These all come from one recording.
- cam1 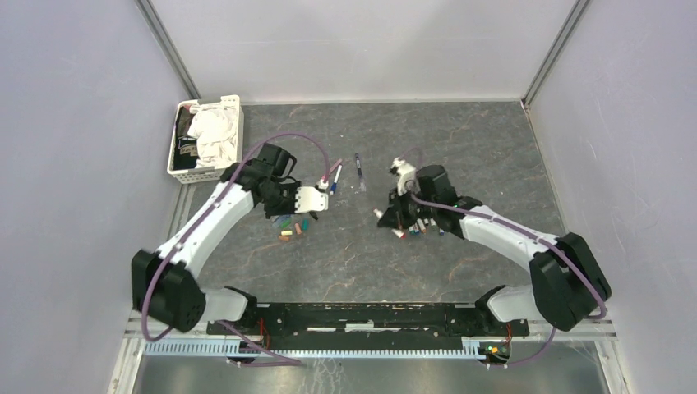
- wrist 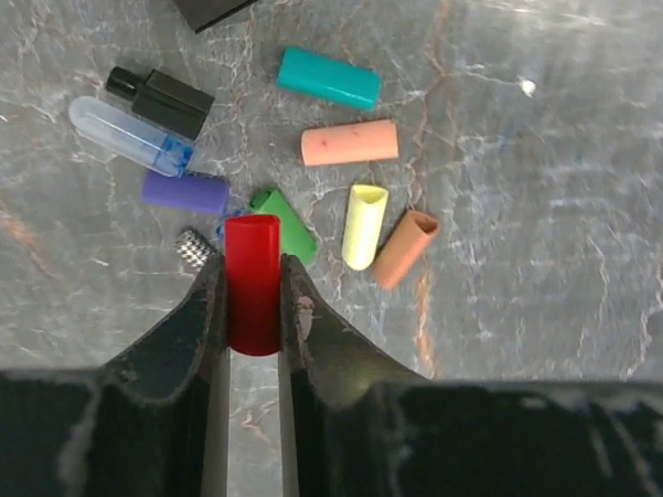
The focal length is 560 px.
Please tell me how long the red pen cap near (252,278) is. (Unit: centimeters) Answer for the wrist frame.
3.0 centimetres.
